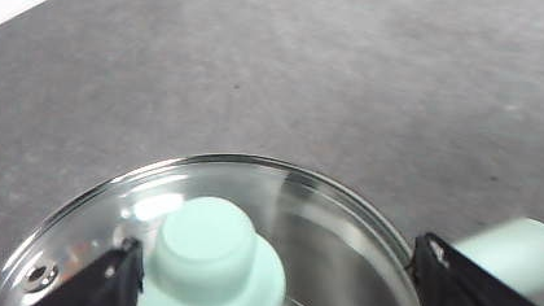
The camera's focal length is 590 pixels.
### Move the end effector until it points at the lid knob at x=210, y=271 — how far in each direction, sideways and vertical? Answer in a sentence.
Depth aside, aligning with the lid knob at x=210, y=271 needs a move of 2.1 centimeters to the left and 3.3 centimeters down.

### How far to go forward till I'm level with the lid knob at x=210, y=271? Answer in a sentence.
To be level with the lid knob at x=210, y=271, the gripper must still advance 4.1 centimeters.

